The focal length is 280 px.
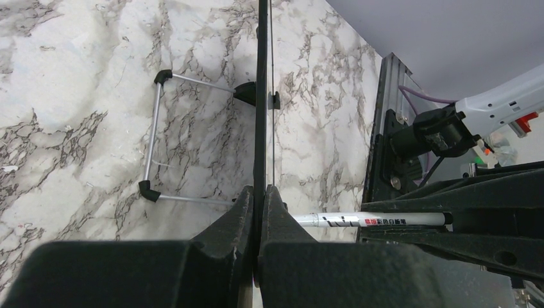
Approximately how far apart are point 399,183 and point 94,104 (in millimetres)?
509

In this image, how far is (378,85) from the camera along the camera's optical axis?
2.155 ft

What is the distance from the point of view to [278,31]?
0.504 m

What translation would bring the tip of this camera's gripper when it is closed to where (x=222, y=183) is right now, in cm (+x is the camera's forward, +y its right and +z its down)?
(18.5, -5.6, 1.3)

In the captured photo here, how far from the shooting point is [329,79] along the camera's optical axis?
544mm

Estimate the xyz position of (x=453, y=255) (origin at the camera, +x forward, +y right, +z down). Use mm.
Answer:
(200, 130, 71)

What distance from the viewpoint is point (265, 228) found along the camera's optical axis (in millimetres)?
88

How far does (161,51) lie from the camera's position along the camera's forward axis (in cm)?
34.9

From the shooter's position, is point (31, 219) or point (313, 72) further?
point (313, 72)

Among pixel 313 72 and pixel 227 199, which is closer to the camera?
pixel 227 199

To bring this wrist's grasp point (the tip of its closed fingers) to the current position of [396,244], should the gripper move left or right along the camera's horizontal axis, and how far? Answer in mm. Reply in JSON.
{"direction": "right", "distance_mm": 23}

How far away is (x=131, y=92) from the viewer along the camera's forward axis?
308 millimetres

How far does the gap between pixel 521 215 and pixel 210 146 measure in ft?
0.958

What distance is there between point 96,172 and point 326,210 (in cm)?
29.8

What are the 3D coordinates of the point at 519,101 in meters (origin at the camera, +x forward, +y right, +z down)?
(0.398, 0.354, -0.081)

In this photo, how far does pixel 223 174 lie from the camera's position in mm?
339

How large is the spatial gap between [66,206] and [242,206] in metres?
0.215

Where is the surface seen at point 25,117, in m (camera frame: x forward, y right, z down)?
(0.245, -0.222, -0.036)

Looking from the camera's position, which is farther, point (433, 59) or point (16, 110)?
point (433, 59)

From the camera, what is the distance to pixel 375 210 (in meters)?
0.195

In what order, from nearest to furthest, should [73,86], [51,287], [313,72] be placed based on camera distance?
[51,287], [73,86], [313,72]

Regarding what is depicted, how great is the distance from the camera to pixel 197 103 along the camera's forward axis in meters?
0.353

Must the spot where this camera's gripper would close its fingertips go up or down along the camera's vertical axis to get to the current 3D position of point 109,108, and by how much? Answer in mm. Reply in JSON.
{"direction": "up", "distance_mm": 70}

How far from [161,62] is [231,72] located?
9.9cm

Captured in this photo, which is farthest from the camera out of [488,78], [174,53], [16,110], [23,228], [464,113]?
[488,78]

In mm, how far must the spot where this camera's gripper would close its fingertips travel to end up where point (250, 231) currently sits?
64

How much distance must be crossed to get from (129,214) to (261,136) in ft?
0.634
